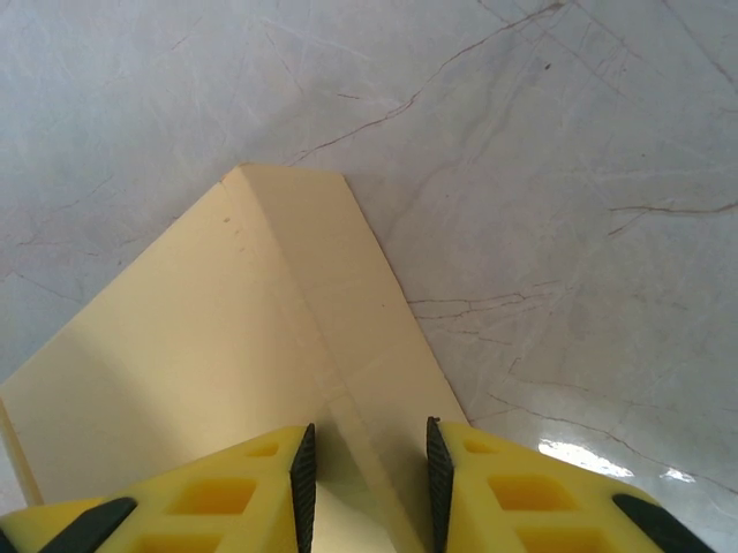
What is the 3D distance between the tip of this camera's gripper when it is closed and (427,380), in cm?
2.5

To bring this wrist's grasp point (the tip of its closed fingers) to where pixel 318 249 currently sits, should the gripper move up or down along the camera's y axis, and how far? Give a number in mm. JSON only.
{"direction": "up", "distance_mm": 41}

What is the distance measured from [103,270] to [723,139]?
207 mm

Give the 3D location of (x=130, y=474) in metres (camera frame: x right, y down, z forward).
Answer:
(-0.067, 0.056, 0.129)

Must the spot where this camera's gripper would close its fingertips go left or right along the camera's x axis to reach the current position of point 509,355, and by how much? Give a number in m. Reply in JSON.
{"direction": "right", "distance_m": 0.034}

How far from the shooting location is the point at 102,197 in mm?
182

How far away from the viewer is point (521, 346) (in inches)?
4.28

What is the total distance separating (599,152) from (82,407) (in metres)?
0.15

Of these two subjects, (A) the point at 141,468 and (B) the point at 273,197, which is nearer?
(B) the point at 273,197

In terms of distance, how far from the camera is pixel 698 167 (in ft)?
0.28

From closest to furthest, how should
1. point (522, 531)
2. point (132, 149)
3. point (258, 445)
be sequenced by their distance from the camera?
1. point (522, 531)
2. point (258, 445)
3. point (132, 149)

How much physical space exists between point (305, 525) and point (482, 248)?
0.07m

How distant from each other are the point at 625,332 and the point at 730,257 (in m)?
0.02

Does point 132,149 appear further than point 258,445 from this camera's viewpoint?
Yes

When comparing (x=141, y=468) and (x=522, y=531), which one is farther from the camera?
(x=141, y=468)

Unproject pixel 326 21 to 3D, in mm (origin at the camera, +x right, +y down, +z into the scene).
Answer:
(-10, -69, 121)

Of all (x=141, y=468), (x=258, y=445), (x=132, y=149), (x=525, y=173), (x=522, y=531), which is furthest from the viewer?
(x=132, y=149)

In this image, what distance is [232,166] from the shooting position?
0.14m

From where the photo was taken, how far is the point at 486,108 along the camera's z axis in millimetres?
104

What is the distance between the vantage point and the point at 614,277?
9.7cm

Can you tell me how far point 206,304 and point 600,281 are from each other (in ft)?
0.28

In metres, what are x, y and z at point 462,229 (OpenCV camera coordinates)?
(0.024, -0.012, 0.112)

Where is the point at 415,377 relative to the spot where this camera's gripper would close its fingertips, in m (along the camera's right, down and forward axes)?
(0.011, -0.011, 0.015)

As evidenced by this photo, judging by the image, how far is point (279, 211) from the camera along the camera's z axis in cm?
9.5

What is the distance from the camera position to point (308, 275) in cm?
9.3

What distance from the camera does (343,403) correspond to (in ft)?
0.29

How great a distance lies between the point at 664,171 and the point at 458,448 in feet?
0.22
